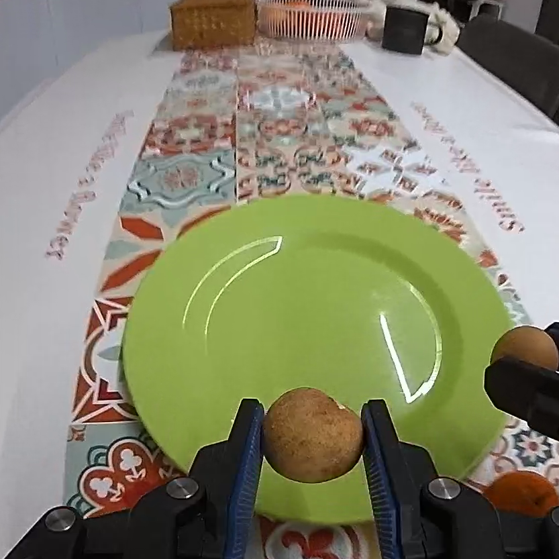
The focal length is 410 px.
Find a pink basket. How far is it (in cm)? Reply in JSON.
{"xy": [311, 16], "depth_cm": 66.9}
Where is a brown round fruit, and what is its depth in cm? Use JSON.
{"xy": [312, 433], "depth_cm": 10.4}
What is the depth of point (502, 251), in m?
0.303
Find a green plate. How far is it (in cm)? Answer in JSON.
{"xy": [317, 321], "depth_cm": 24.0}
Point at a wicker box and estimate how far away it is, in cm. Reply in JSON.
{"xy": [213, 19], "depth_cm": 61.2}
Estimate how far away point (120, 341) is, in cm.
22.7
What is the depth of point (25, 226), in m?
0.295
